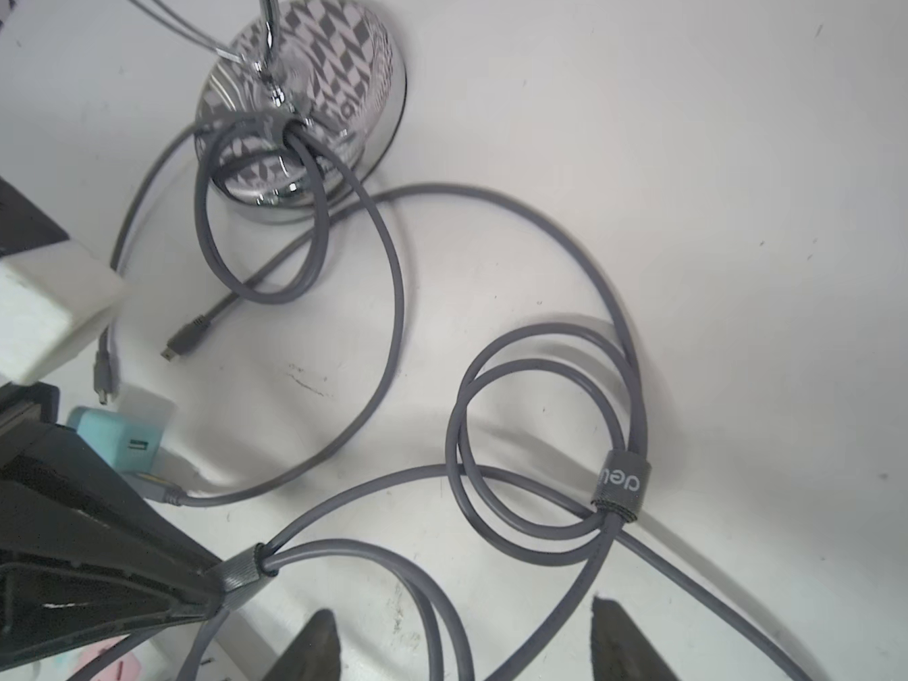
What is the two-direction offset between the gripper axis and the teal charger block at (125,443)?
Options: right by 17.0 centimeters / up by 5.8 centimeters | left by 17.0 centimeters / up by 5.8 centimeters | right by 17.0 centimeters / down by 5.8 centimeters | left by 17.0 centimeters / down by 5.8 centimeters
left by 17.0 centimeters / down by 5.8 centimeters
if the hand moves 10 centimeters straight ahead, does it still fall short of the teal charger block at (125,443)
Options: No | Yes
Yes
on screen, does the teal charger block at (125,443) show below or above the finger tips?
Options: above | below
above
